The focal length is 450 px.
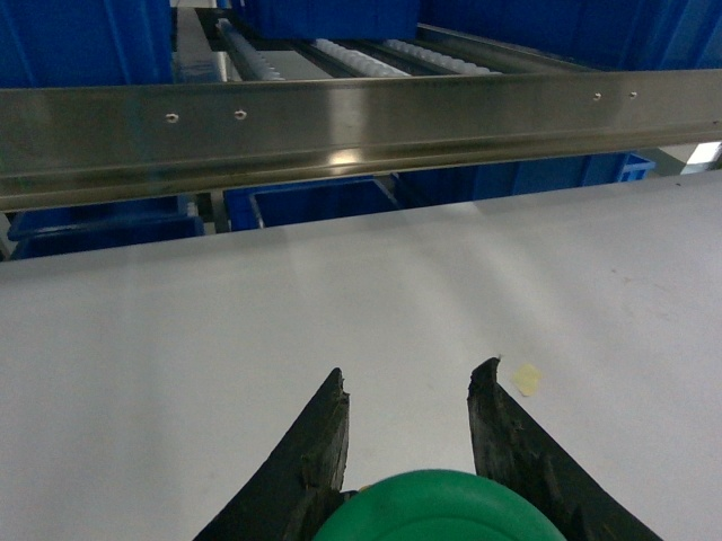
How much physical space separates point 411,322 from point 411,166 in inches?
6.92

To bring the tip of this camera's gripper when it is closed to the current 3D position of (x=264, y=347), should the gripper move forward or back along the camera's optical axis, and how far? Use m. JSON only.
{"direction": "forward", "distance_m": 0.310}

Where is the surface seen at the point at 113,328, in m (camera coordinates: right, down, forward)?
(-0.236, 0.046, 0.414)

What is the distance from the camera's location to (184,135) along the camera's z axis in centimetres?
40.9

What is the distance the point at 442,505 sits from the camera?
6.4cm

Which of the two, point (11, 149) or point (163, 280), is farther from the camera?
point (163, 280)

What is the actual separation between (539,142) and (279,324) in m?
0.388

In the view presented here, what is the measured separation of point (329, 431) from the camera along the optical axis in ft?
0.246

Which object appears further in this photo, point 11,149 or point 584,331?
point 584,331

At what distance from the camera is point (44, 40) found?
1.135ft

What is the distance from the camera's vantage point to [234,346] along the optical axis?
0.410 metres

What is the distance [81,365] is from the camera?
0.382 metres

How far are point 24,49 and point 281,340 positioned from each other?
1.010 ft

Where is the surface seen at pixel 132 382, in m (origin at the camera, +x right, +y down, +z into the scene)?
(-0.197, 0.087, 0.374)

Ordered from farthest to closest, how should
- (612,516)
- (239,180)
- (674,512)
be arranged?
1. (239,180)
2. (674,512)
3. (612,516)

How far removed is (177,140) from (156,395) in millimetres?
227

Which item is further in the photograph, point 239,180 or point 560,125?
point 560,125

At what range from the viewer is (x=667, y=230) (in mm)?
621

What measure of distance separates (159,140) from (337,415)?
0.401m

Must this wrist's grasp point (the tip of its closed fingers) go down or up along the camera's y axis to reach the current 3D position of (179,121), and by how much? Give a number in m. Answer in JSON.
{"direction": "up", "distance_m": 0.164}

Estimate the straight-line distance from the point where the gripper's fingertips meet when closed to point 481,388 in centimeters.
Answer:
1.7

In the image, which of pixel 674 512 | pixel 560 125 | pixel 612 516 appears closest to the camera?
pixel 612 516

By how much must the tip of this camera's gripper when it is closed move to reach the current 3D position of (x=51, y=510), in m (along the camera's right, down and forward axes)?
(-0.220, 0.132, 0.197)

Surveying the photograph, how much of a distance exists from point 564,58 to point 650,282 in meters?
0.351

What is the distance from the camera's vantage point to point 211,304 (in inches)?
17.63

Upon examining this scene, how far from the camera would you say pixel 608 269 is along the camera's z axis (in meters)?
0.544

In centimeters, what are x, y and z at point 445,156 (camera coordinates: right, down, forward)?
(9.0, -14.4, 52.6)
